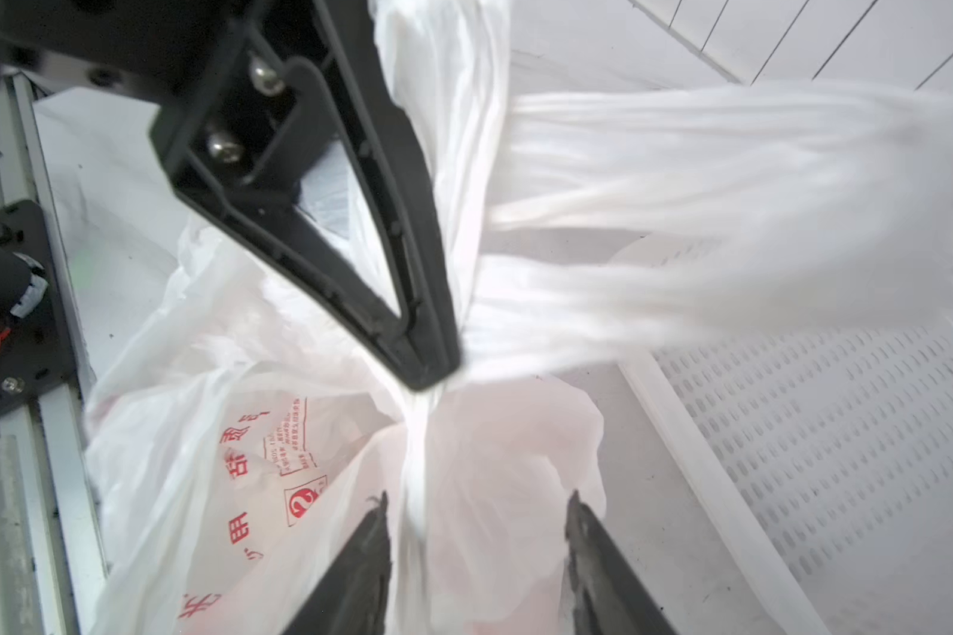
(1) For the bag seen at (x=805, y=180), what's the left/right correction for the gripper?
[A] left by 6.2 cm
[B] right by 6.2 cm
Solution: B
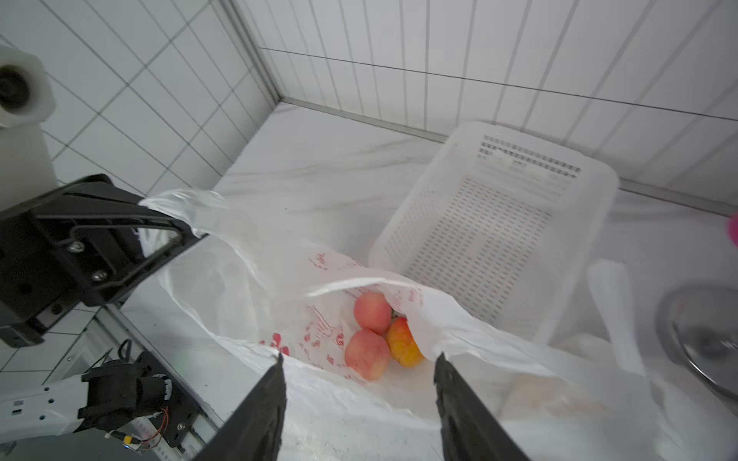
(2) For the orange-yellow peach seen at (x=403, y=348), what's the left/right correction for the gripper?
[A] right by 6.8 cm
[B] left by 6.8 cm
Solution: A
